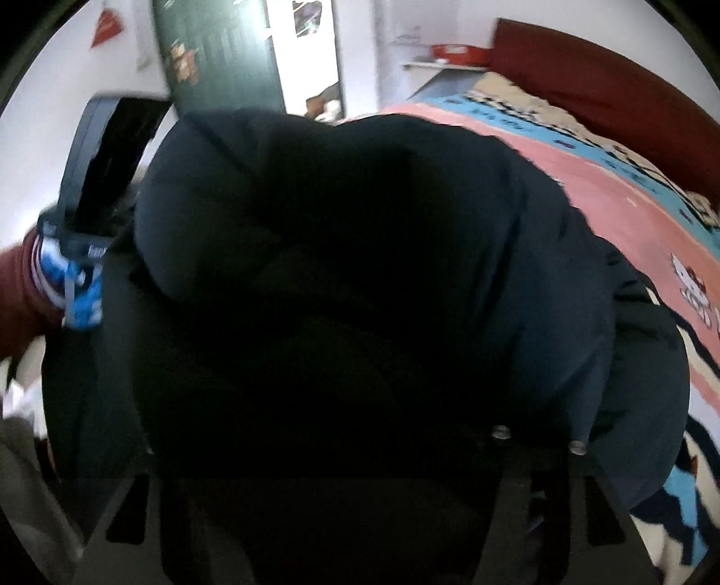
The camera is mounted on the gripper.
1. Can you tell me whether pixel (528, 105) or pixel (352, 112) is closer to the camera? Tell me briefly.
Pixel (528, 105) is the nearer one.
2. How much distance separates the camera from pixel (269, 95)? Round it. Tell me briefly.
5 feet from the camera.
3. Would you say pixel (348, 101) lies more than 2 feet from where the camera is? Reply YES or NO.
YES
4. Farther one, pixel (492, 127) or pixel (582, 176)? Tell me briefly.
Looks like pixel (492, 127).
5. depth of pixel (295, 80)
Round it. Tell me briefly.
The depth is 5 feet.
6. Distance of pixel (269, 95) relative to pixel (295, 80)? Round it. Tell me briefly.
It comes to 1 foot.
